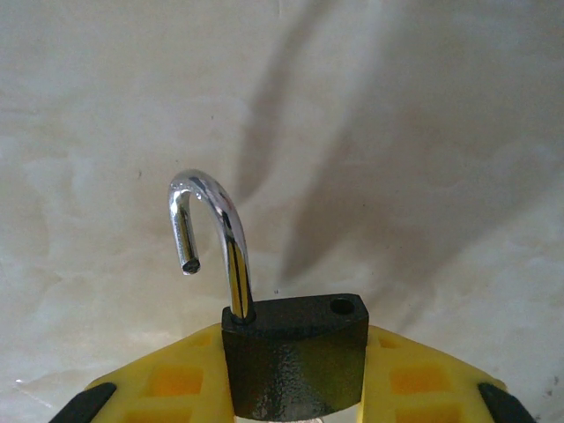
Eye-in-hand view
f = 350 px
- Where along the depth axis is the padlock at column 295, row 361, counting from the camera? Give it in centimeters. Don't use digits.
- Seven centimetres
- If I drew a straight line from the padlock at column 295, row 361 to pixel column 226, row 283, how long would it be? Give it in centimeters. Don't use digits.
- Four centimetres
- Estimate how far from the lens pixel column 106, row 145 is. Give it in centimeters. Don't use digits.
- Nine centimetres
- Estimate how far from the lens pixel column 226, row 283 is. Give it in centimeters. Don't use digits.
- Ten centimetres
